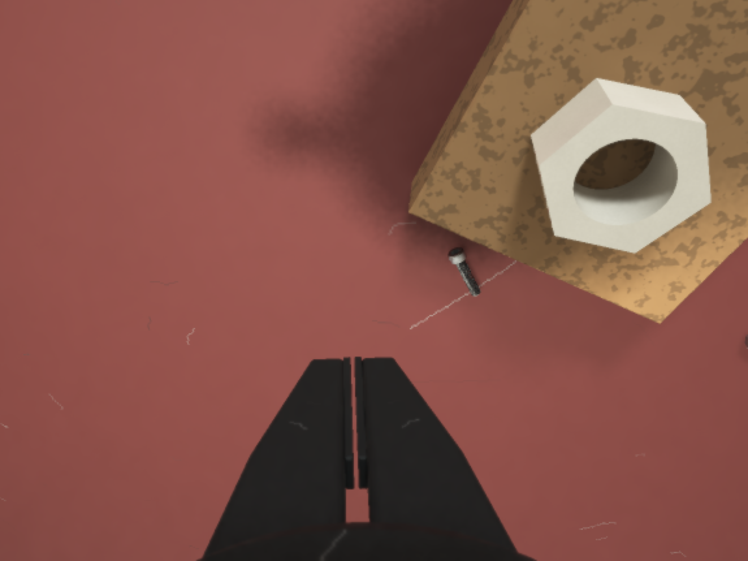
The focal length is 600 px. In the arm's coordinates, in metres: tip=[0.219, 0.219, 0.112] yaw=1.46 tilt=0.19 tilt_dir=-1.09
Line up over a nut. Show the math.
Nut: at (643, 195)
Where the gripper would land: (386, 192)
Offset right in the picture ≈ 0.074 m
Offset up in the picture ≈ 0.020 m
Picture right, in the arm's axes = (cos(yaw), sin(yaw)) = (cos(1.46), sin(1.46)) = (0.111, 0.994)
Picture up, in the arm's axes = (-sin(yaw), cos(yaw)) = (-0.994, 0.111)
Move = offset right × picture right + offset up × picture up = 0.074 × (0.111, 0.994) + 0.020 × (-0.994, 0.111) = (-0.012, 0.076) m
New position = tip + move = (0.219, 0.219) + (-0.012, 0.076) = (0.207, 0.295) m
Length of the move = √((-0.012)² + 0.076²) = 0.077 m
Lined up before the move (within 0.02 m)? 0.077 ≥ 0.02, so no
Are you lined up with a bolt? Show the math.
Bolt: at (465, 270)
Where the gripper would land: (386, 192)
Offset right in the picture ≈ 0.029 m
Offset up in the picture ≈ -0.029 m
Picture right, in the arm's axes = (cos(yaw), sin(yaw)) = (cos(1.46), sin(1.46)) = (0.111, 0.994)
Picture up, in the arm's axes = (-sin(yaw), cos(yaw)) = (-0.994, 0.111)
Move = offset right × picture right + offset up × picture up = 0.029 × (0.111, 0.994) + (-0.029) × (-0.994, 0.111) = (0.032, 0.026) m
New position = tip + move = (0.219, 0.219) + (0.032, 0.026) = (0.251, 0.245) m
Length of the move = √(0.032² + 0.026²) = 0.041 m
Lined up (within 0.02 m)? 0.041 ≥ 0.02, so no
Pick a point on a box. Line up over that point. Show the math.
Box: at (552, 55)
Where the gripper would land: (386, 192)
Offset right in the picture ≈ 0.046 m
Offset up in the picture ≈ 0.055 m
Picture right, in the arm's axes = (cos(yaw), sin(yaw)) = (cos(1.46), sin(1.46)) = (0.111, 0.994)
Picture up, in the arm's axes = (-sin(yaw), cos(yaw)) = (-0.994, 0.111)
Move = offset right × picture right + offset up × picture up = 0.046 × (0.111, 0.994) + 0.055 × (-0.994, 0.111) = (-0.050, 0.052) m
New position = tip + move = (0.219, 0.219) + (-0.050, 0.052) = (0.169, 0.271) m
Length of the move = √((-0.050)² + 0.052²) = 0.072 m
Lined up before the move (within 0.02 m)? 0.072 ≥ 0.02, so no
